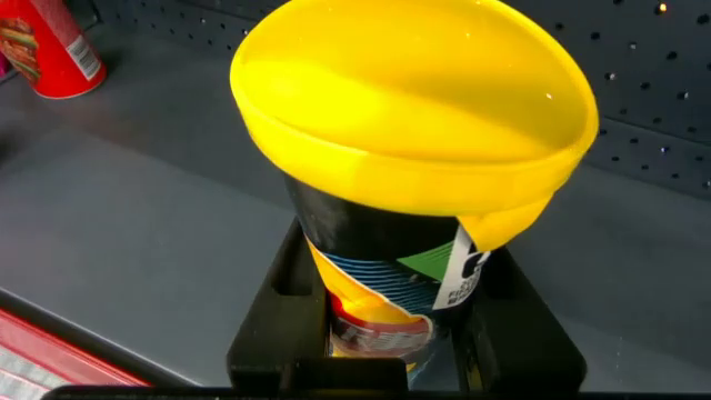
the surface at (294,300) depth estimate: 0.08 m
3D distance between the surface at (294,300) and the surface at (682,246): 0.35 m
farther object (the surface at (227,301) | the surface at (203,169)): the surface at (203,169)
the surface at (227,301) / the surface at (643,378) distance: 0.27 m
